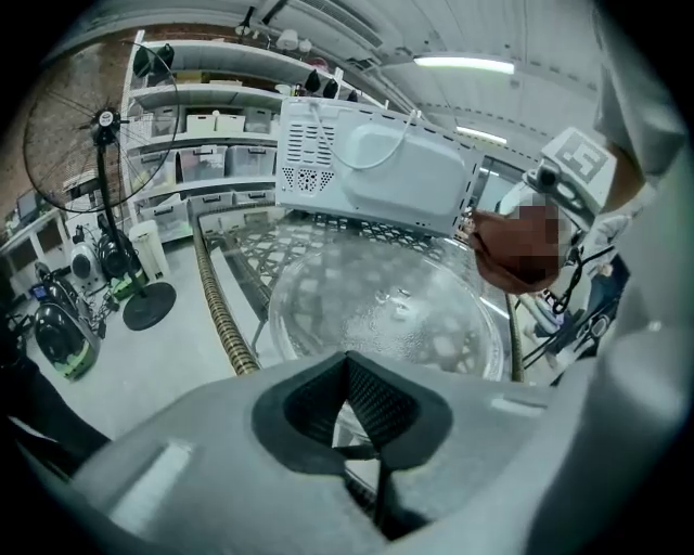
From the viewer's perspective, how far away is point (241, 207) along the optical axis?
370 millimetres

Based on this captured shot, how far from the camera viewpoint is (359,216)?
36.2 centimetres

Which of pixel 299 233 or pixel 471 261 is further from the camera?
pixel 471 261

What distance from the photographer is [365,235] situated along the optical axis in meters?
0.36

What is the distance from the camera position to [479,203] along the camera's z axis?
3695 millimetres

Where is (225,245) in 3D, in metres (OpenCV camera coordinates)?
(-0.201, -0.048, 0.235)

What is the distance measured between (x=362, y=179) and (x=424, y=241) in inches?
9.29

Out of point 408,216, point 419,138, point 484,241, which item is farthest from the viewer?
point 408,216

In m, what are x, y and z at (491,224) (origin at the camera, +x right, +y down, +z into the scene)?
(0.133, -0.045, 0.116)

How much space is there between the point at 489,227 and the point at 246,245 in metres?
0.33

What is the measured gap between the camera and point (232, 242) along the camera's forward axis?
0.814 feet

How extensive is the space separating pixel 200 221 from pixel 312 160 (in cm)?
27.7

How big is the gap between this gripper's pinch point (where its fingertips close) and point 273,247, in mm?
218

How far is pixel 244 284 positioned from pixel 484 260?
262mm

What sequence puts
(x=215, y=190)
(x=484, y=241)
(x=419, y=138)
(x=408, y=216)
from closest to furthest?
(x=484, y=241) → (x=419, y=138) → (x=408, y=216) → (x=215, y=190)

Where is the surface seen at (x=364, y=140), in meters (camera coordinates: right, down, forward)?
(0.036, -0.251, 0.254)

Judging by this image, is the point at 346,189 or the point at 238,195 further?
the point at 238,195

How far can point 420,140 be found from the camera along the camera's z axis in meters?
0.25

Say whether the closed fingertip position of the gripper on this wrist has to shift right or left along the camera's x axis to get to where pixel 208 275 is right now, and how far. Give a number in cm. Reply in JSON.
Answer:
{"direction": "left", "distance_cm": 16.1}

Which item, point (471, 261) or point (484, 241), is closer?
point (484, 241)

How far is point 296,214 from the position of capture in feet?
1.30

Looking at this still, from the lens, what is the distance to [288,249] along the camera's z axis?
26.0 cm

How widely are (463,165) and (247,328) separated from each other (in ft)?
1.51

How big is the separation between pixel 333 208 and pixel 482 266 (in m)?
0.31

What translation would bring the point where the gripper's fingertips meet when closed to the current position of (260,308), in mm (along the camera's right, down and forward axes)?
(-93, -19, 42)

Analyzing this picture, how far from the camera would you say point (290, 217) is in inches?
14.69
